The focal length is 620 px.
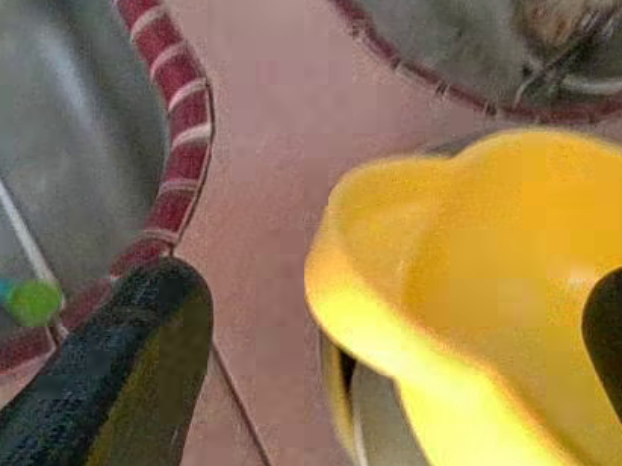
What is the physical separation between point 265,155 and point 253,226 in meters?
0.03

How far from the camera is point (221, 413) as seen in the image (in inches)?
6.83

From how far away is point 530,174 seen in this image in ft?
0.51

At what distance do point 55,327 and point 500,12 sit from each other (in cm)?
37.8

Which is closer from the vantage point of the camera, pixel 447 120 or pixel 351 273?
pixel 351 273

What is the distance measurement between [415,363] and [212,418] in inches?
3.52

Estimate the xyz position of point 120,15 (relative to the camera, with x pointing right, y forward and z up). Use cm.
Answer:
(-7.4, 24.5, 8.4)

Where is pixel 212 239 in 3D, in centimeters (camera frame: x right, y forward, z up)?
(-3.1, 19.7, -0.3)

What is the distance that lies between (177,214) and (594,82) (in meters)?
0.37

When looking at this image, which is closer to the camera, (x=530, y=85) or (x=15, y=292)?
(x=15, y=292)

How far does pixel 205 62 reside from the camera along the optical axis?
22.9 cm

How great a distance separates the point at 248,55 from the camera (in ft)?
0.76

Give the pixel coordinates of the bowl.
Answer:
[550,392]

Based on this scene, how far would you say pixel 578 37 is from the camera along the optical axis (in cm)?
47.3

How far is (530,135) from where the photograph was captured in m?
0.15

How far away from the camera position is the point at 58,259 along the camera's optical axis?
0.36m

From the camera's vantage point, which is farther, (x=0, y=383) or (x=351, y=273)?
(x=0, y=383)

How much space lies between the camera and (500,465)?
0.337 ft
